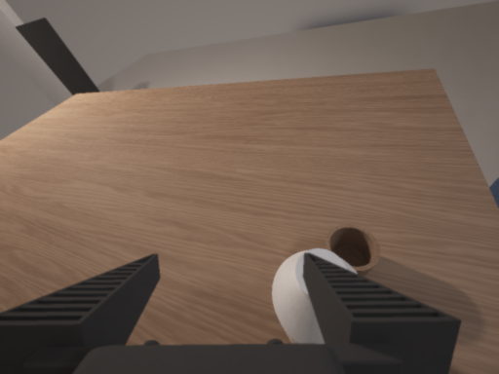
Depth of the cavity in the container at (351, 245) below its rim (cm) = 4.2
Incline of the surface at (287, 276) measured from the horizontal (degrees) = 54
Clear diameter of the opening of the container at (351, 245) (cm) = 4.7
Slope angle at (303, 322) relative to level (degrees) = 54
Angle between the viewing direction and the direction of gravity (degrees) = 43
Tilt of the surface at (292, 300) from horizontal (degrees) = 54
